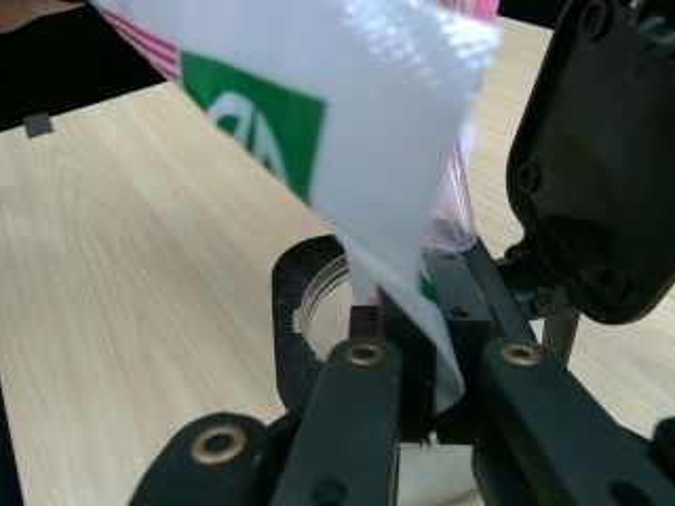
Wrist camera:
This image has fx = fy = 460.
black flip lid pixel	(659, 148)
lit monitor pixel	can't see any lit monitor
